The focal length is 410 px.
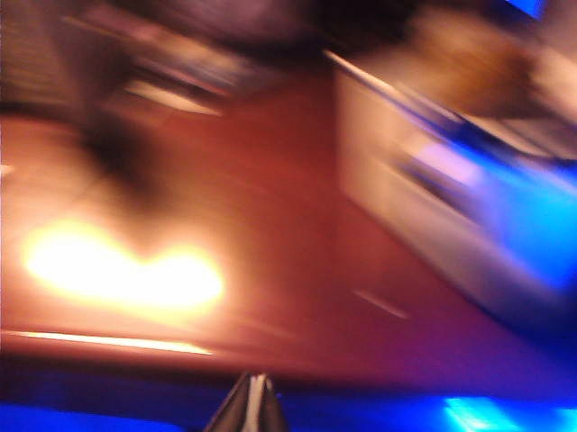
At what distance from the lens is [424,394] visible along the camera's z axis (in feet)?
0.624

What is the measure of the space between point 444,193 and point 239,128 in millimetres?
222

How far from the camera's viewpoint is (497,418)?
0.186 meters

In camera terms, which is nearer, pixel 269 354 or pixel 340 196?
pixel 269 354

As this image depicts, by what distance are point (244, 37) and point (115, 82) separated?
0.168 meters

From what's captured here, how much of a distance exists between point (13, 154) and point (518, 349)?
400 mm

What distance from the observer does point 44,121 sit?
389mm

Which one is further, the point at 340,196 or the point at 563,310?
the point at 340,196

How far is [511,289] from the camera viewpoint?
0.208m

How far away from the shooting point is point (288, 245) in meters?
0.260

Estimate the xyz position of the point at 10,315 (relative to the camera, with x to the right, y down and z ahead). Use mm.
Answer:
(-158, 54, 226)

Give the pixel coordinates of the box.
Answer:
(433, 189)

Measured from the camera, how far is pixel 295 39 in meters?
0.524

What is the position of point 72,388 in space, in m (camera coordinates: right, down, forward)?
(-0.116, 0.089, 0.213)

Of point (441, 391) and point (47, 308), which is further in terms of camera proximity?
point (47, 308)

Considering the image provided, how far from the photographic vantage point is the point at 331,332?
213 millimetres

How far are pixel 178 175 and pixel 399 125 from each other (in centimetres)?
18.3

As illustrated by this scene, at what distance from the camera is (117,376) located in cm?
20.8
